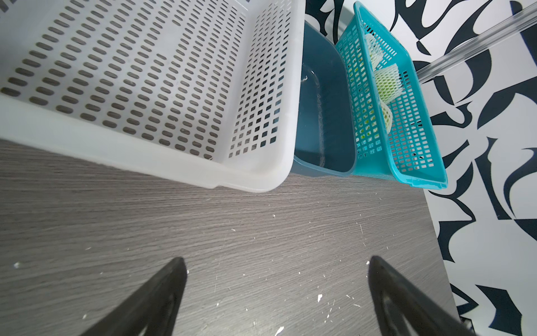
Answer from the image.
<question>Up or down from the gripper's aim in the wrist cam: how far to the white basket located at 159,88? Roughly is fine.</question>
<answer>Up by 62 mm.</answer>
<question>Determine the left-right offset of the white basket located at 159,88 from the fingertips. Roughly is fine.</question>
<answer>Left by 131 mm.</answer>
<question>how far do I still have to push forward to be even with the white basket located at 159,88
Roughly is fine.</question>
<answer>166 mm.</answer>
